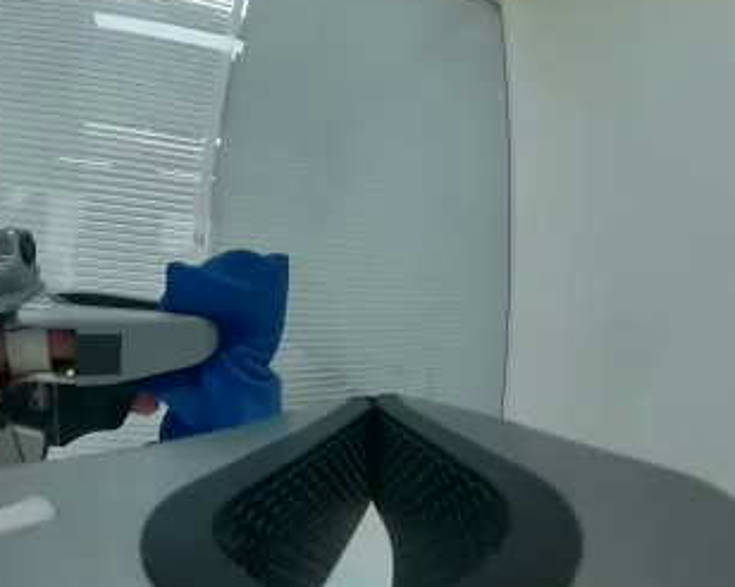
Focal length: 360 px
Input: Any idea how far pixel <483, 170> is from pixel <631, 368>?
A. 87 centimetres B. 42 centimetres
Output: A.
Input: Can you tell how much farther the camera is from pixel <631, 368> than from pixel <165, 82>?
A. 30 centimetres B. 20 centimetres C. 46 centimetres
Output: A.
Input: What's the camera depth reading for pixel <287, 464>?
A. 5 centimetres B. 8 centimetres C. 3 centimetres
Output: B.
